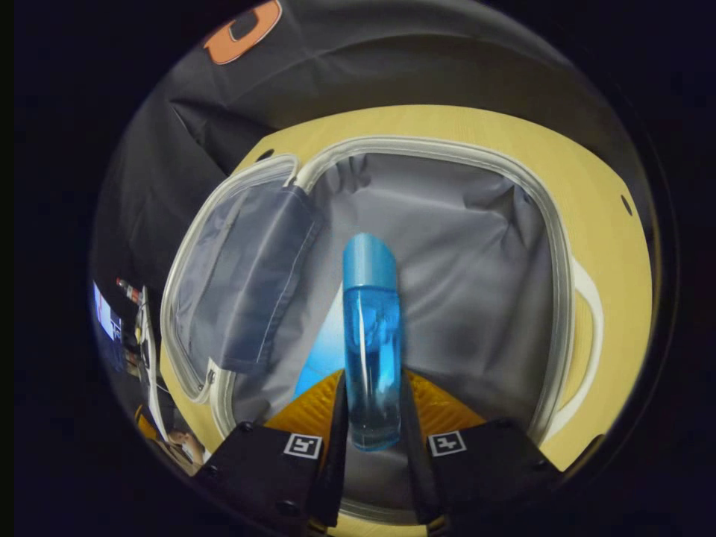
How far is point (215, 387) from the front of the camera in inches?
4.17

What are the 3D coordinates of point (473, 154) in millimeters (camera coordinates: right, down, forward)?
(81, -94, 144)

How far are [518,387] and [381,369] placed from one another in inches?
3.64

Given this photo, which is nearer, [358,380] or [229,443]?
[229,443]

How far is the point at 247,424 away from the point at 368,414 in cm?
6.9

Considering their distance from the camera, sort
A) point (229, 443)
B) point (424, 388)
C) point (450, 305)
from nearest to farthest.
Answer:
point (229, 443)
point (424, 388)
point (450, 305)

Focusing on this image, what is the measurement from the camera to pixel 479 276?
17.2cm

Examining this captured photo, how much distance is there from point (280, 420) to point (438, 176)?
21.3 cm

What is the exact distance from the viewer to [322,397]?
0.108m

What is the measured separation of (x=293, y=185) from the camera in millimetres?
172

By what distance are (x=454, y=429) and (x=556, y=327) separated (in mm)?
85

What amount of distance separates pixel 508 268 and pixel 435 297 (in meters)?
0.063

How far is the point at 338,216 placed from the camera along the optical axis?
0.718 ft

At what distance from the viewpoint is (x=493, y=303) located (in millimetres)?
158

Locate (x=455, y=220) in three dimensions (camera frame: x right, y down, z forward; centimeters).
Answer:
(8.2, -4.8, 19.3)

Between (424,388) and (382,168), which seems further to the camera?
(382,168)

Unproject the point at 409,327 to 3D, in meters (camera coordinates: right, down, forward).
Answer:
(0.039, 0.050, 0.176)

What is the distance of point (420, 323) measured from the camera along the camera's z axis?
0.575 ft

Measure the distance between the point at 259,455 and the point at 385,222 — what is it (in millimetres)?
206

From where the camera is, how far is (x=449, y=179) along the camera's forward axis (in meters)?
0.177

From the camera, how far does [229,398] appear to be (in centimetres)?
11.0

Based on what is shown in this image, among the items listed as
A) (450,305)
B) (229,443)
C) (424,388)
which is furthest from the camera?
(450,305)

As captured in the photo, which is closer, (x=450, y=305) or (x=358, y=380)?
(x=358, y=380)
